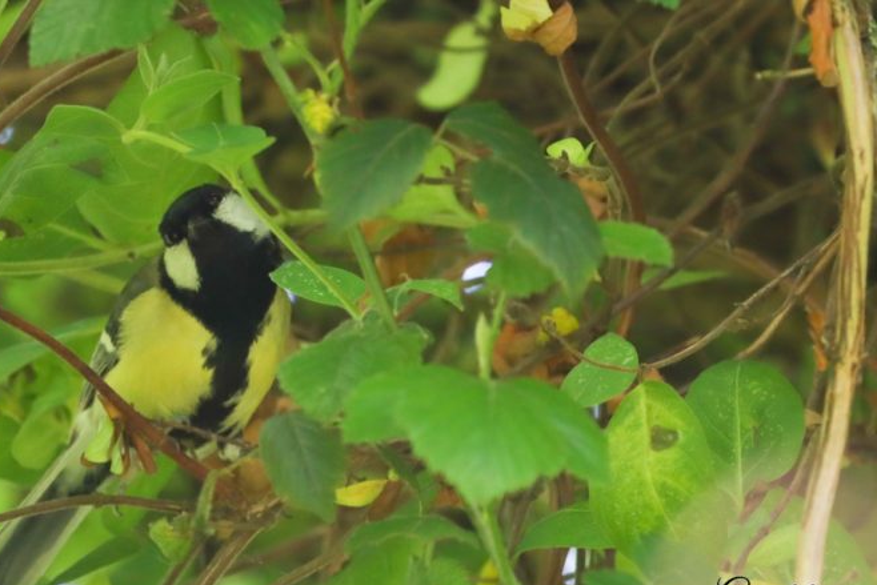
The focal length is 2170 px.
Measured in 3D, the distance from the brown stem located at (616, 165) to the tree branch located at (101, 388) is 14.0 cm.
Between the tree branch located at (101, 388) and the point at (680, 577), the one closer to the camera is the point at (680, 577).
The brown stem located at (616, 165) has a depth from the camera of 54.6 cm.
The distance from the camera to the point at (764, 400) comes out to 48.4 cm.
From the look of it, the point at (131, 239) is 62.4 cm from the camera.
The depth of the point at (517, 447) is 40.2 cm.
